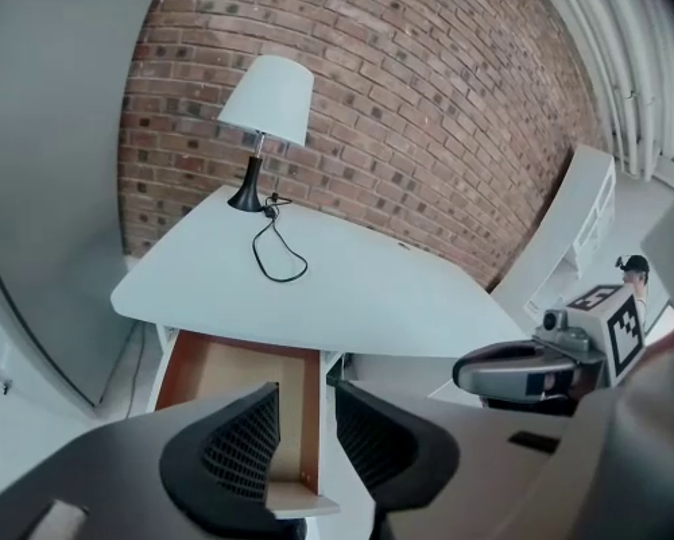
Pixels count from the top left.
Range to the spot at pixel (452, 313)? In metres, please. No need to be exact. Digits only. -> 0.53
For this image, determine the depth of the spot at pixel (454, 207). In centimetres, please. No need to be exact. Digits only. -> 94
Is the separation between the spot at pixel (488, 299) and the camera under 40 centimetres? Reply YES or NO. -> NO
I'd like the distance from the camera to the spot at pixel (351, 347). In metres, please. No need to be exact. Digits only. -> 0.26
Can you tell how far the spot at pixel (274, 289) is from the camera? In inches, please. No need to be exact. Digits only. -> 11
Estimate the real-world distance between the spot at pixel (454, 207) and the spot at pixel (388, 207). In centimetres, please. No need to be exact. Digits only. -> 37
